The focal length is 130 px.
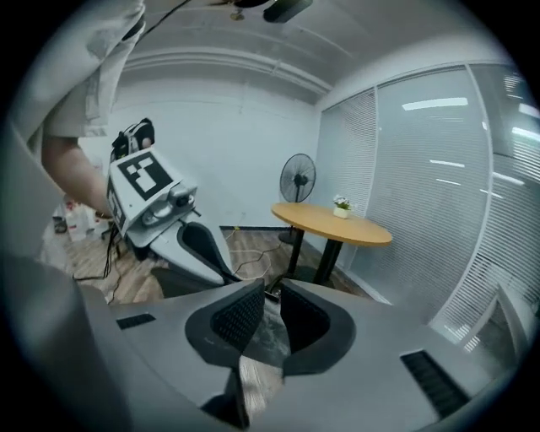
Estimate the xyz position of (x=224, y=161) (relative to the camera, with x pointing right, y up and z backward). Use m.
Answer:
(-0.719, 0.816, -1.743)

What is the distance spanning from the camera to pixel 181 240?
0.131m

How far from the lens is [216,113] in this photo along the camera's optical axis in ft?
4.810

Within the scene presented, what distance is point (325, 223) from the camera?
2.462 ft

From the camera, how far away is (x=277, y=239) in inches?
81.50

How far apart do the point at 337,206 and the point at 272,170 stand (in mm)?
1291

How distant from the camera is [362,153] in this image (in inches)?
47.06

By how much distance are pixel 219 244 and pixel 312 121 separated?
252.0 cm

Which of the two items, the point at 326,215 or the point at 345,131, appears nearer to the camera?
the point at 326,215

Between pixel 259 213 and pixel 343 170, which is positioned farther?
pixel 259 213

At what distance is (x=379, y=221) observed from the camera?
1054 millimetres

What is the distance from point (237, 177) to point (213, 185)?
1.291 feet

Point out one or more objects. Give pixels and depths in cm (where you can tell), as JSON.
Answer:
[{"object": "standing fan", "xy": [297, 179], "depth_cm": 183.2}, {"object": "round wooden desk", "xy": [332, 221]}]

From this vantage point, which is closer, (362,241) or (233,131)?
(362,241)

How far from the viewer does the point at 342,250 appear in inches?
58.59

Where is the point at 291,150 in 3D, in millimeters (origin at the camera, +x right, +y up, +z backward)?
(302, 1078, -1939)

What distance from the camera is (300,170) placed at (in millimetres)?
1805

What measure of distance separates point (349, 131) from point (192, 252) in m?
1.966
